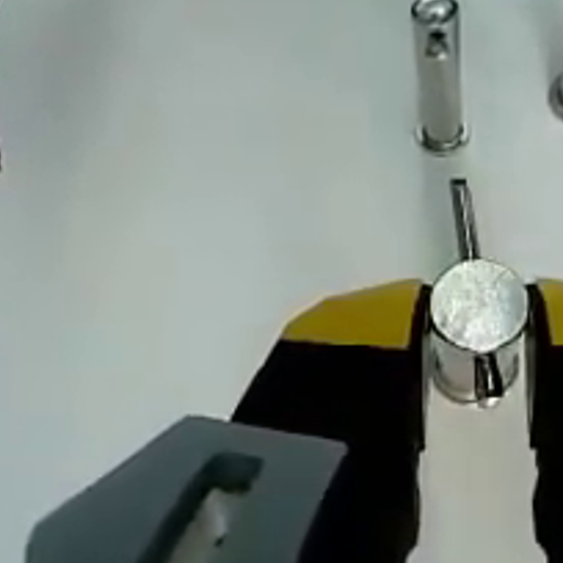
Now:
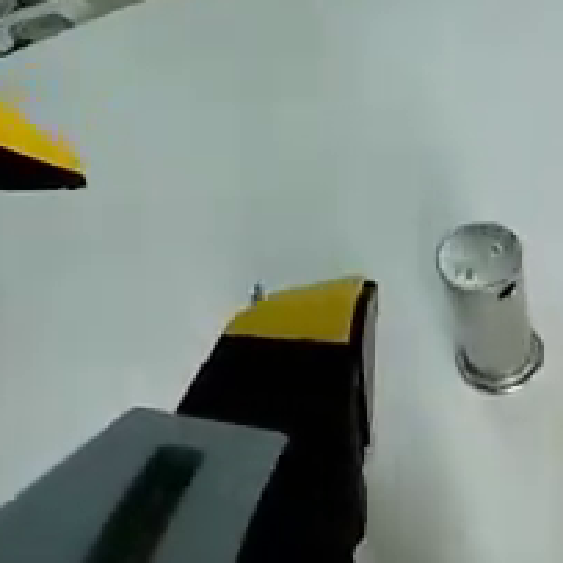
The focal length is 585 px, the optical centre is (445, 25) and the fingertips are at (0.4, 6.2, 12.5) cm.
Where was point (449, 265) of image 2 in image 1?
out of view
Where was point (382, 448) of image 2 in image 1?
[469, 137]
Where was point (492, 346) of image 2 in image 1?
out of view
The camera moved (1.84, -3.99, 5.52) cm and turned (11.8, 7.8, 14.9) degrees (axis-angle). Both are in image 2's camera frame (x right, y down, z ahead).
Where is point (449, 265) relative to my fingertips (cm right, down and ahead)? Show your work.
Match in image 1: out of view, so can't triangulate
Depth by eye ≈ 12.1 cm
Right of the camera ≈ 0.1 cm
Down from the camera ≈ 5.3 cm
Offset = (right, down, depth) - fingertips = (0.1, 5.3, 12.1) - (0.4, 6.2, 12.5) = (-0.3, -0.9, -0.4) cm
Is that point where the fingertips would close? yes
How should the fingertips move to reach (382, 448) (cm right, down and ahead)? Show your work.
Match in image 1: (469, 137)
Lens distortion: too large to triangulate
Depth by eye ≈ 13.7 cm
Right of the camera ≈ -1.9 cm
Down from the camera ≈ 12.3 cm
Offset = (right, down, depth) - fingertips = (-1.9, 12.3, 13.7) - (0.4, 6.2, 12.5) = (-2.3, 6.1, 1.2) cm
Is that point where the fingertips would close? no
